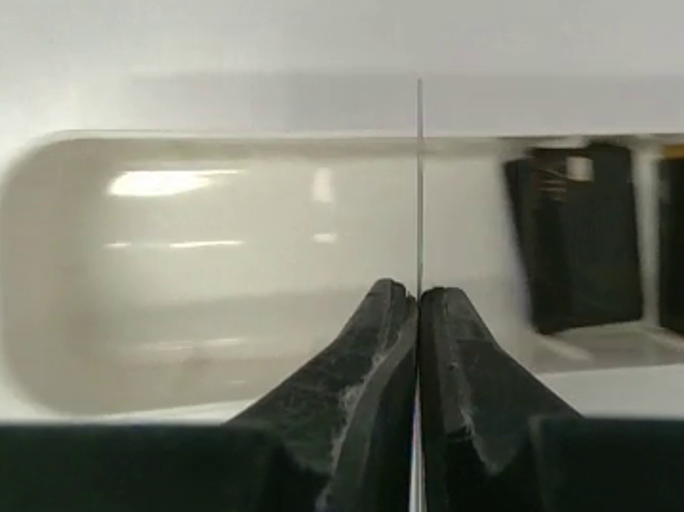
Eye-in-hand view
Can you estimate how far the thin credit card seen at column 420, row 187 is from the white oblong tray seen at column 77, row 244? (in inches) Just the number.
6.2

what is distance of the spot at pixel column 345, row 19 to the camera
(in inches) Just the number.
13.8

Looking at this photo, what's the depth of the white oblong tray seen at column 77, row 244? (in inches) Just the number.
13.8

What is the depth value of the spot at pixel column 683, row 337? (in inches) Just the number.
13.4

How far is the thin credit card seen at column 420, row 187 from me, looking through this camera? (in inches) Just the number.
14.1

